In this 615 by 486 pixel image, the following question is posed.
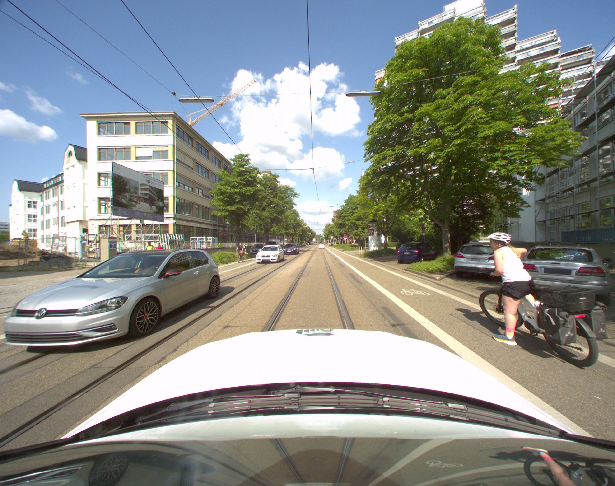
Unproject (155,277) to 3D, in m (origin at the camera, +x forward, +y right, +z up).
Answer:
(4.36, -2.95, -0.67)

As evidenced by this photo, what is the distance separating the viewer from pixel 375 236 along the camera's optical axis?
97.4 ft

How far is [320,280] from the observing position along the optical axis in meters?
9.29

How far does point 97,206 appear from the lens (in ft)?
115

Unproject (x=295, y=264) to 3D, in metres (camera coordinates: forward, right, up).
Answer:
(16.70, -1.21, -1.61)

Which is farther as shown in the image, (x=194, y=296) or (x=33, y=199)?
(x=33, y=199)

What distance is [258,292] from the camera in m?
7.17

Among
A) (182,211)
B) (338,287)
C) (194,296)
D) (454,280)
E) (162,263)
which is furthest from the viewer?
(182,211)

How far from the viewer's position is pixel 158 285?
4397mm

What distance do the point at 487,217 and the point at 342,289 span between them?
1602 cm

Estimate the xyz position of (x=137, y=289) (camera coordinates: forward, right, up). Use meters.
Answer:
(3.97, -3.00, -0.81)

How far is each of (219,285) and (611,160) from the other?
23.6 metres

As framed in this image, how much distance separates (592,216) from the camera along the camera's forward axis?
16024 millimetres

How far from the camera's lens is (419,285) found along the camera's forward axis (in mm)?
8308

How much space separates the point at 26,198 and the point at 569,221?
113 m

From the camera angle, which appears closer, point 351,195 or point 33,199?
point 351,195

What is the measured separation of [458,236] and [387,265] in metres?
8.78

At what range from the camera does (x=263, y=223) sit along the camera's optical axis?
112ft

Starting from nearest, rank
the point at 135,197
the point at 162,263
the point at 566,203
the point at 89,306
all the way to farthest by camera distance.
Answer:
the point at 89,306 → the point at 162,263 → the point at 135,197 → the point at 566,203

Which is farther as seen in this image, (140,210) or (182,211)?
(182,211)

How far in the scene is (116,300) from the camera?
374cm

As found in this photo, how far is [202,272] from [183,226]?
36610 millimetres

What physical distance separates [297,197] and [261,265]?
22793 mm
